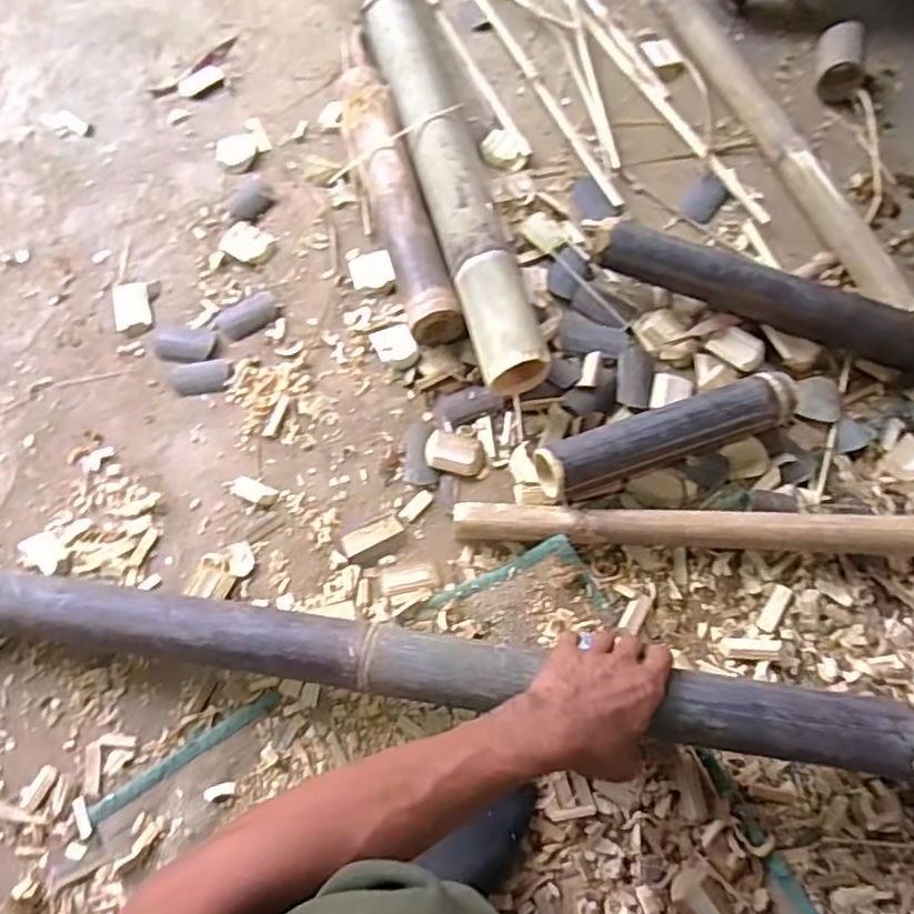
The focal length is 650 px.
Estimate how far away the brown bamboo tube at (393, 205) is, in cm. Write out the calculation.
Edge pixels: (347, 68), (443, 344)
True size ≈ 34.9 cm
Apparent size = √((443 - 347)² + (344 - 68)²) = 292 px
Depth = focal length · true size / apparent size = 650 · 34.9 / 292 = 77.7 cm
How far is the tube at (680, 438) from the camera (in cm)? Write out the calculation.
Edge pixels: (538, 482), (794, 389)
True size ≈ 27.7 cm
Apparent size = √((794 - 538)² + (482 - 389)²) = 272 px
Depth = focal length · true size / apparent size = 650 · 27.7 / 272 = 66.2 cm
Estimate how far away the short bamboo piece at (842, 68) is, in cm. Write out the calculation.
Edge pixels: (840, 22), (840, 104)
True size ≈ 10.7 cm
Apparent size = 104 - 22 = 82 px
Depth = focal length · true size / apparent size = 650 · 10.7 / 82 = 84.8 cm
